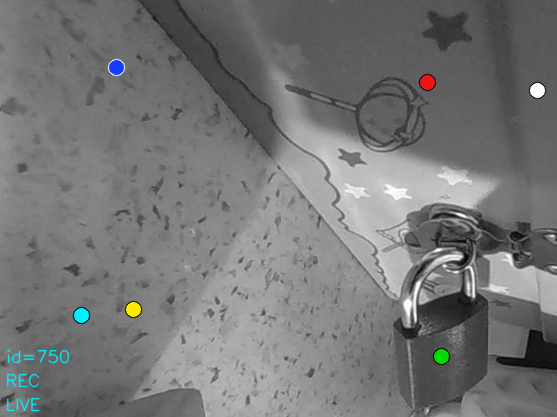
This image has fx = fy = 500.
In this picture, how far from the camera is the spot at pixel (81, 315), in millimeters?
Around 87 mm.

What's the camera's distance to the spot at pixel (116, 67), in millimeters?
87 mm or so.

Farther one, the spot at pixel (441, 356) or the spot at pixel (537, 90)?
The spot at pixel (441, 356) is farther.

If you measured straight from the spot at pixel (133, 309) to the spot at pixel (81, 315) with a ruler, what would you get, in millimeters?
Estimated: 11 mm.

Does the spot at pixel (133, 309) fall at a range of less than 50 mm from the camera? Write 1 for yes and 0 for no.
0

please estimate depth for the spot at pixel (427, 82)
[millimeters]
76 mm or so.

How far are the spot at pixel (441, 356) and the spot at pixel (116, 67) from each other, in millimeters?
About 94 mm.

